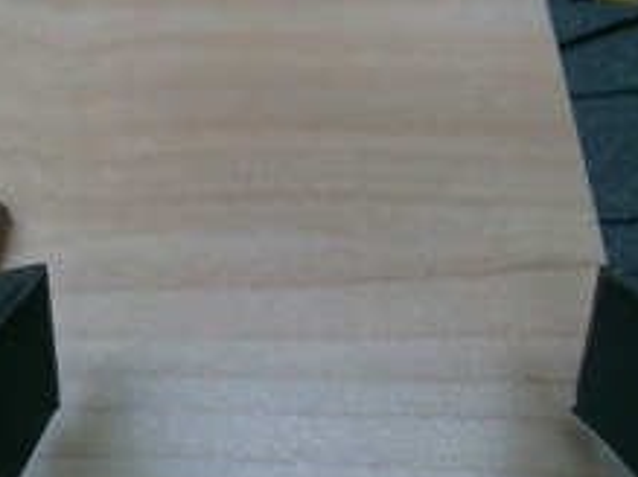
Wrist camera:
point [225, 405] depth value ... 10.5 cm
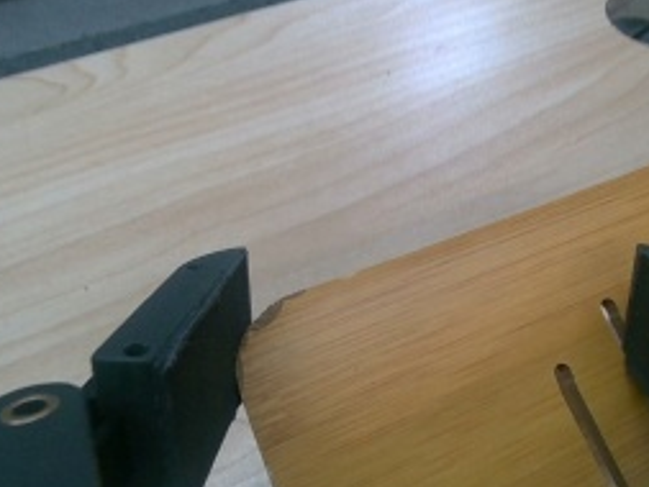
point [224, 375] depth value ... 8.2 cm
